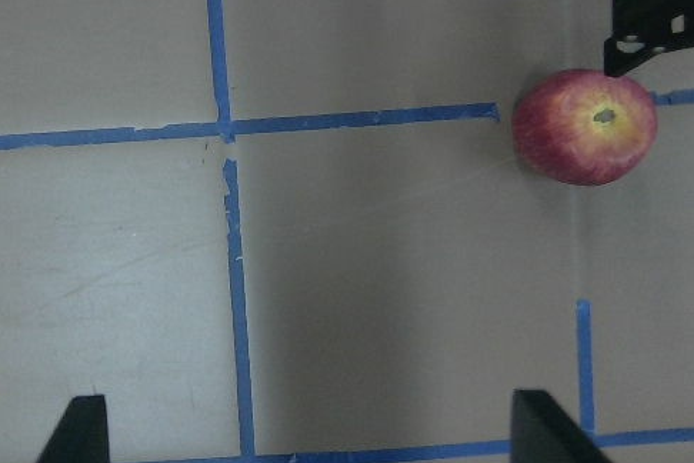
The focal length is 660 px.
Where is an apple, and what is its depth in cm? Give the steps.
Position in the image: (584, 127)
Edge pixels: (584, 70), (584, 185)
Size in pixels = 185 − 70 = 115 px
True size ≈ 6.9 cm
Depth = focal length × true size / size in pixels = 660 × 6.9 / 115 = 39.6 cm
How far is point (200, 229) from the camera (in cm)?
45.9
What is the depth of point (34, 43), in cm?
45.3
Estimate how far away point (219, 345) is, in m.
0.46
